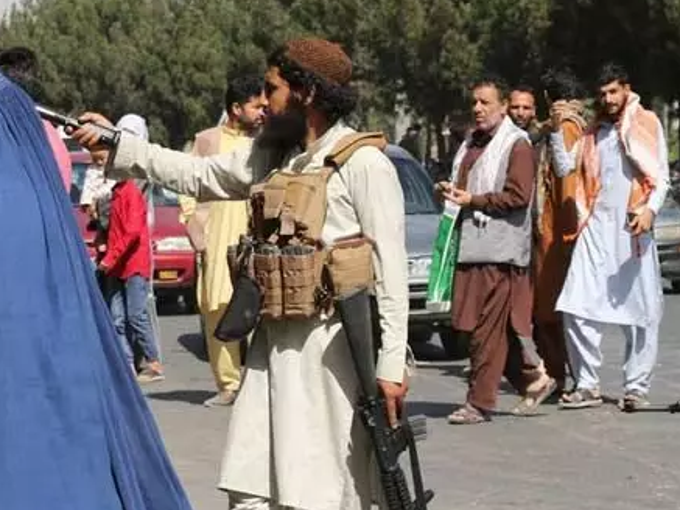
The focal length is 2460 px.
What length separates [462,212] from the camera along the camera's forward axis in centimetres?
1398

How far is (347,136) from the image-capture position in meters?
7.29

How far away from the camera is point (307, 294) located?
7.08 meters

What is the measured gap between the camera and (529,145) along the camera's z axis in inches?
552

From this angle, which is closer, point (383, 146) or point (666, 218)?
point (383, 146)

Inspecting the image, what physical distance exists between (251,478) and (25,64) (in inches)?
75.8

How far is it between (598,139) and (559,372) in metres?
1.47

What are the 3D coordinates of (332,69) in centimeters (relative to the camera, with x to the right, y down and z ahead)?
(-2, -55, 728)

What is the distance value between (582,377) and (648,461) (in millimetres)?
2409

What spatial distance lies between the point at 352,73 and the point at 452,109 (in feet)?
143

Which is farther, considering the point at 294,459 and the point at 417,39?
the point at 417,39

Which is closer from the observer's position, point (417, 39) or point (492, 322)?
point (492, 322)

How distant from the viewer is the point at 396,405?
7.24m

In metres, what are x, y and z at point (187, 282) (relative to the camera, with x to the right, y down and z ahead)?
(-1.59, 0.28, 25.70)

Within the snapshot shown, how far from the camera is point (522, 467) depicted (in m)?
11.9

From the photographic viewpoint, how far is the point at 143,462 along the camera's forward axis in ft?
20.7

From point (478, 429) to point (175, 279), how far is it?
12.3 meters

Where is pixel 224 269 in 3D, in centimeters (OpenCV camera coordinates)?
(-67, 9, 1437)

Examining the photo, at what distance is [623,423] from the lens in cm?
1375

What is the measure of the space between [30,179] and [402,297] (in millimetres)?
1549

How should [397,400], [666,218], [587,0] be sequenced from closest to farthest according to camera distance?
[397,400]
[666,218]
[587,0]

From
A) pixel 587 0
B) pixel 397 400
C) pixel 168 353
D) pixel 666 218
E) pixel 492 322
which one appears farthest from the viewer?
pixel 587 0

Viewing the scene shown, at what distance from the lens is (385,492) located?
7173 mm
